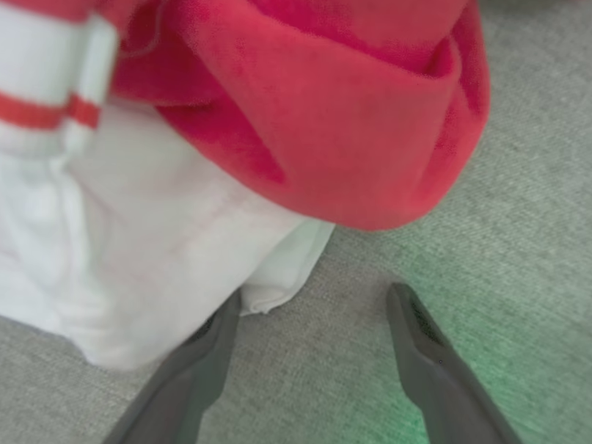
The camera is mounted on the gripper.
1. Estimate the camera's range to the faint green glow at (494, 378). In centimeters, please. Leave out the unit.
10.0
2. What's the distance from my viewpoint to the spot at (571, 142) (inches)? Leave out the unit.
4.1
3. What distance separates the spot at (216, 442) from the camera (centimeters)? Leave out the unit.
10.4
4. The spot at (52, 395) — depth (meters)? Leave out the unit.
0.107
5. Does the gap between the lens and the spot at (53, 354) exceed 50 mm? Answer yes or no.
Yes
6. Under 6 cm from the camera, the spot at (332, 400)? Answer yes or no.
No
